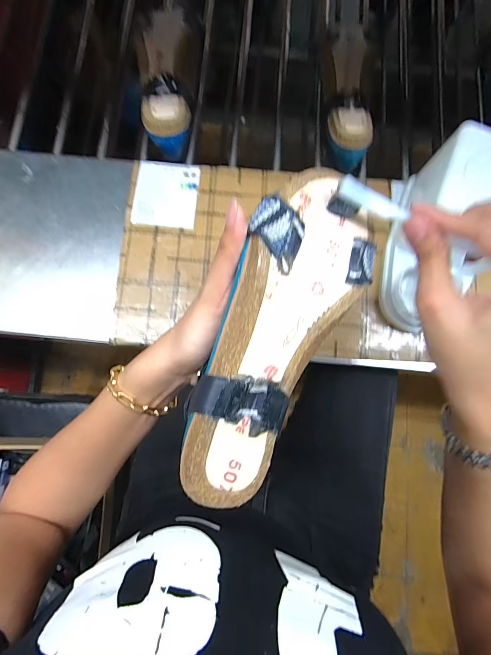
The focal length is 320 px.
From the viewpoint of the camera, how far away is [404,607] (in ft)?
3.169

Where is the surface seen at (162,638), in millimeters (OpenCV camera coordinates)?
(-42, 157, 159)

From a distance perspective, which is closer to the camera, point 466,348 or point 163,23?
point 466,348

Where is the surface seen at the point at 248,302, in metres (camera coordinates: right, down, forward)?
(0.002, -0.015, 0.188)

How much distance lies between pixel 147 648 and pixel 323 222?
253 mm

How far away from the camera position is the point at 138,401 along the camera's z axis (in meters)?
0.241

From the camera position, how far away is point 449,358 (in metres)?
0.200

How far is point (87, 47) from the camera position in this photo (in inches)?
19.78

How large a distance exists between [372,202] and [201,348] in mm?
149

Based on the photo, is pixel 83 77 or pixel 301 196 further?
pixel 83 77

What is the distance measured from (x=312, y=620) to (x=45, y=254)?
43.8 cm

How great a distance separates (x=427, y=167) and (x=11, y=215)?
0.501m

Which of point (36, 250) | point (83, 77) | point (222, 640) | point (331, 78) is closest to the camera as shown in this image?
point (222, 640)

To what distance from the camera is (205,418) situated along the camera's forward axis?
192 mm

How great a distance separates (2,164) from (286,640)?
563mm

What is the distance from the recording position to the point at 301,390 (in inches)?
20.15

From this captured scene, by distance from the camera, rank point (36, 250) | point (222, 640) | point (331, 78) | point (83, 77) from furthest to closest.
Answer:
point (83, 77) > point (331, 78) > point (36, 250) > point (222, 640)

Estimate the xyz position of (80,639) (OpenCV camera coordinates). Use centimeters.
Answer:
(-7.8, 14.7, 14.9)

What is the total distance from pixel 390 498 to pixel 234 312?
1.117 m

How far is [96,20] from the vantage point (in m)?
0.514

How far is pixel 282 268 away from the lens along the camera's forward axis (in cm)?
18.9

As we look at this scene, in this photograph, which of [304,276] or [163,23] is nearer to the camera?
[304,276]

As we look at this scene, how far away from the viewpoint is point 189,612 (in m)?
0.174
